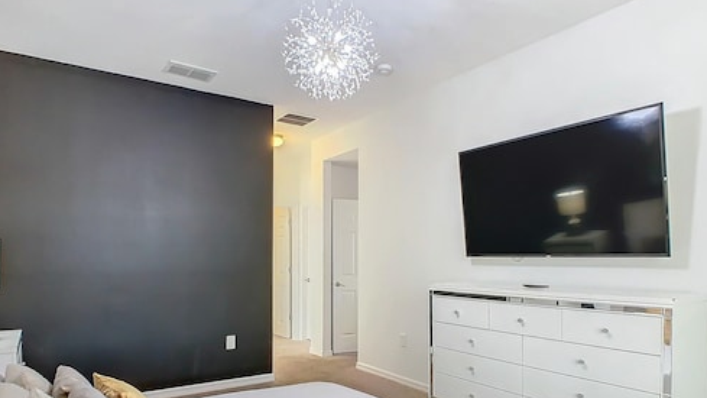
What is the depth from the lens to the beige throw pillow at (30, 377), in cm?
161.1
